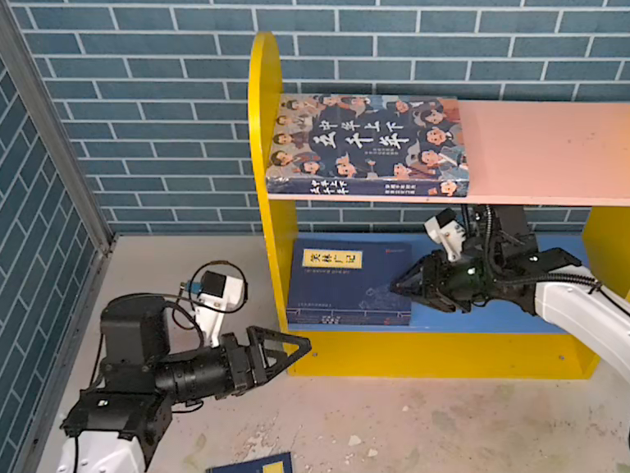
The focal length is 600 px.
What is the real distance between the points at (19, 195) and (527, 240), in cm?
82.1
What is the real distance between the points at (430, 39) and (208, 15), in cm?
34.8
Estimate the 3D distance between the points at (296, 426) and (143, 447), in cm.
40.9
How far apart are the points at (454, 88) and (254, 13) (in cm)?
34.5
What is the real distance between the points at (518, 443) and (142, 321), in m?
0.62
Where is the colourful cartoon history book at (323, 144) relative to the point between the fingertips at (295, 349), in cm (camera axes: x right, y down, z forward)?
3.6, -25.1, -1.9
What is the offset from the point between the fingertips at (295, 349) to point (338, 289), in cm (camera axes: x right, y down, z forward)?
4.4, -7.5, 17.7
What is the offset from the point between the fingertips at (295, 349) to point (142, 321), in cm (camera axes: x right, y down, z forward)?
-13.6, -4.3, -14.8
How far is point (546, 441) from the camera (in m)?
0.96
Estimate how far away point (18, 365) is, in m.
0.99
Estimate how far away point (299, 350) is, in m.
0.71
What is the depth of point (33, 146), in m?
1.05
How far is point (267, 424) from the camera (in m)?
0.98
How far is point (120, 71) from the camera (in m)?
1.01
